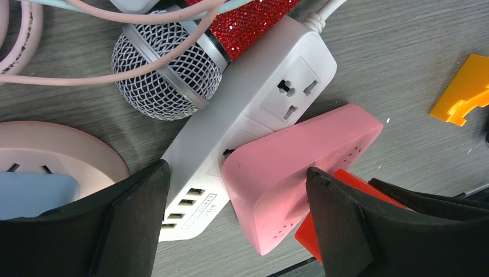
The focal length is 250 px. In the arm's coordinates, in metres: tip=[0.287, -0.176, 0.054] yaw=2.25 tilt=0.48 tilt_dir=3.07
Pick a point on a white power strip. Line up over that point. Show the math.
White power strip: at (254, 109)
Going straight down, the gripper lands at: (239, 169)
Offset right in the image: about 0.009 m
Offset up in the image: about 0.037 m
Image right, in the arm's axes = (cos(yaw), sin(yaw)) = (cos(2.25), sin(2.25)) = (-0.628, 0.778)
Image up, in the arm's axes = (-sin(yaw), cos(yaw)) = (-0.778, -0.628)
Move = offset right * image right + offset up * image up = 0.009 * (-0.628, 0.778) + 0.037 * (-0.778, -0.628) = (-0.034, -0.016) m
Goal = tip + move = (0.287, -0.176) + (-0.034, -0.016) = (0.253, -0.192) m
Length of the move = sqrt((-0.034)^2 + (-0.016)^2) = 0.038 m
Lined up before moving (within 0.02 m)? 0.038 >= 0.02, so no
